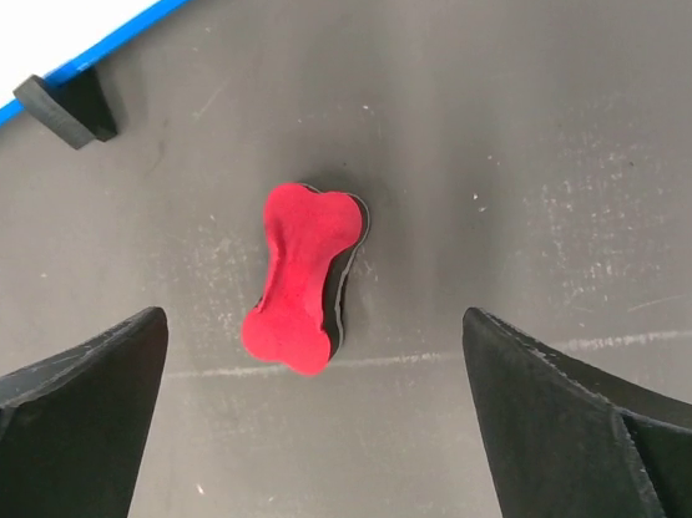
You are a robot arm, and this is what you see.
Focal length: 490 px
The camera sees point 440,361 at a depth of 202 mm.
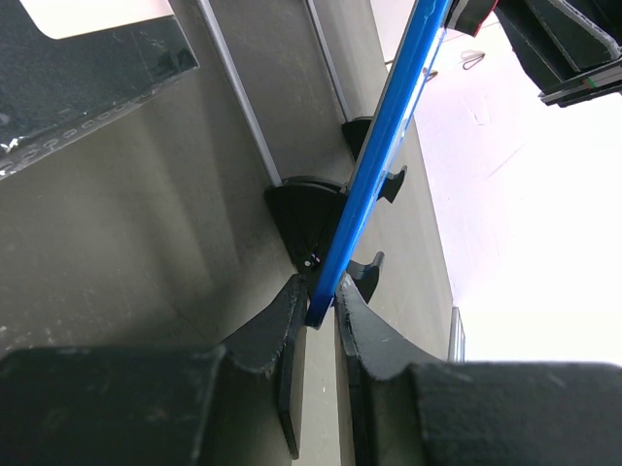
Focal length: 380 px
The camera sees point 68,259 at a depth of 89 mm.
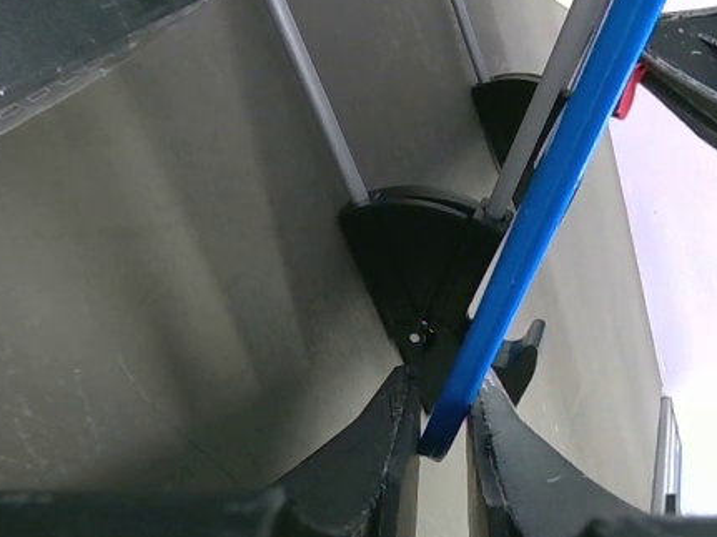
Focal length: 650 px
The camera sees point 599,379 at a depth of 436 mm.
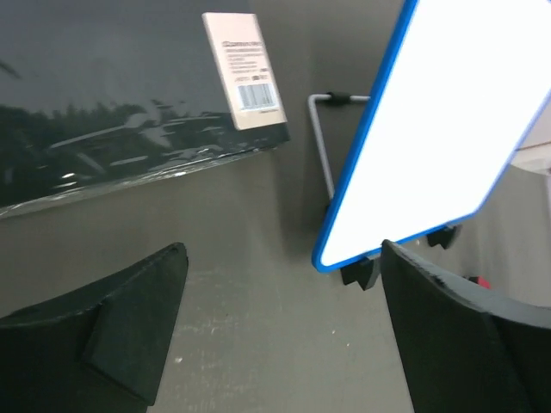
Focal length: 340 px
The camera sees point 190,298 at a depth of 207 mm.
